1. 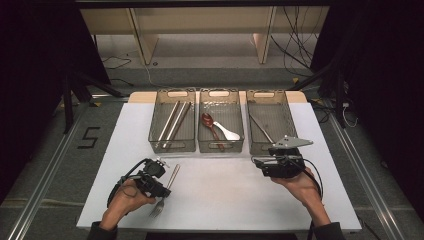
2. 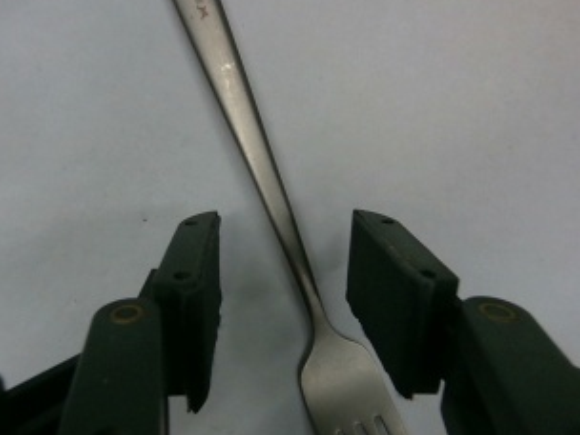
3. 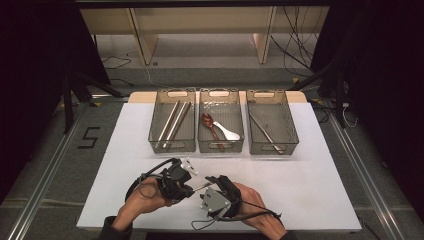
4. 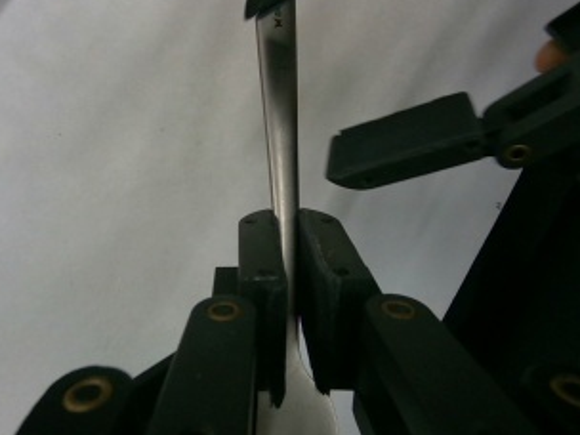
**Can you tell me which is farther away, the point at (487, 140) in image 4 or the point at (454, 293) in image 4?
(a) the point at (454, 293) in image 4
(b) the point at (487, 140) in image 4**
a

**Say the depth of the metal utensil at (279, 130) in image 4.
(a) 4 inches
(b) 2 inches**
a

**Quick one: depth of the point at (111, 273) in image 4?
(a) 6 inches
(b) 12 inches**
a

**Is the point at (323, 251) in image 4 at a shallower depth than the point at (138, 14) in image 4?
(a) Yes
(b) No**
a

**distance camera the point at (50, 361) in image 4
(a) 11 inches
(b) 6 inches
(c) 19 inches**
b

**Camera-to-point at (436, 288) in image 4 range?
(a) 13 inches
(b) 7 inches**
b

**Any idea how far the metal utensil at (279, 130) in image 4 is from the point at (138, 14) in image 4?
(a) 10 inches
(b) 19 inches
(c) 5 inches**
c

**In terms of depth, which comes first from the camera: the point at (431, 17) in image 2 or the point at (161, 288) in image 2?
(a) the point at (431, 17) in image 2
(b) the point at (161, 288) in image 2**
b

